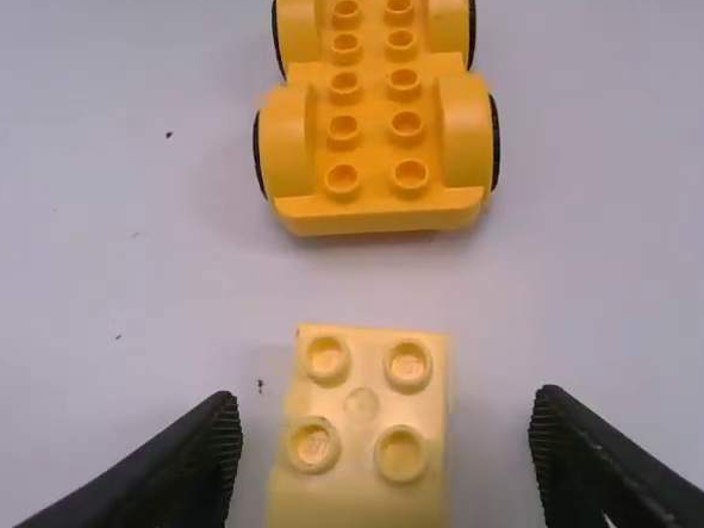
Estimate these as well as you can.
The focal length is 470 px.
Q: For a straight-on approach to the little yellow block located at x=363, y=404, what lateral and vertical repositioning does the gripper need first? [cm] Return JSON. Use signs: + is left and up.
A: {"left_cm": 0.4, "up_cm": 0.7}
